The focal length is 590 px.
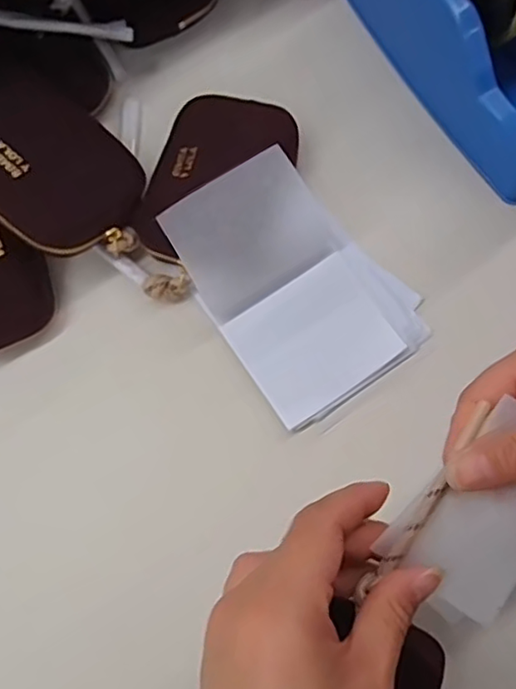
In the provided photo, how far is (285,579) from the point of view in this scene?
201 mm

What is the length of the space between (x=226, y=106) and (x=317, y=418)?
208mm

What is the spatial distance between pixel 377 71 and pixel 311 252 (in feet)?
0.52

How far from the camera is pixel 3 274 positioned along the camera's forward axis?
36.8 centimetres

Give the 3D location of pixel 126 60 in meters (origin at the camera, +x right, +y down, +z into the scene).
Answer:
(-0.088, -0.196, 0.430)

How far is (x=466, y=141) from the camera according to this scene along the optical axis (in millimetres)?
379

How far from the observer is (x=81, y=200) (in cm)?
36.9

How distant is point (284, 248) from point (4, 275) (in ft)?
0.54

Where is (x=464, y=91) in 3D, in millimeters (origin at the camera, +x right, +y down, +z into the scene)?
(128, -156, 356)

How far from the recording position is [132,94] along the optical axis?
1.388 feet

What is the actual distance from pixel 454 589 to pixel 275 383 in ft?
0.54

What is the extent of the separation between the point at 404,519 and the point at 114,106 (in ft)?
1.09

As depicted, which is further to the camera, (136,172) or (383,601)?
(136,172)

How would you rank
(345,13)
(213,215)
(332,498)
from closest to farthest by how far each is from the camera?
(332,498) < (213,215) < (345,13)

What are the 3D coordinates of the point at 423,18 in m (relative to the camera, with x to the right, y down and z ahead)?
(0.102, -0.199, 0.357)

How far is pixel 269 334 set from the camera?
0.37m

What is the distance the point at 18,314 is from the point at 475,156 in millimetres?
301

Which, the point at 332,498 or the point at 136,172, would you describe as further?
the point at 136,172

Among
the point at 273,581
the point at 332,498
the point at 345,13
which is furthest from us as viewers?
the point at 345,13

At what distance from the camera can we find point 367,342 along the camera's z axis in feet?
1.19

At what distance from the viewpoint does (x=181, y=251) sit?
35.7 centimetres

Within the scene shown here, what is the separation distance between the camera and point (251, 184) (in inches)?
14.09
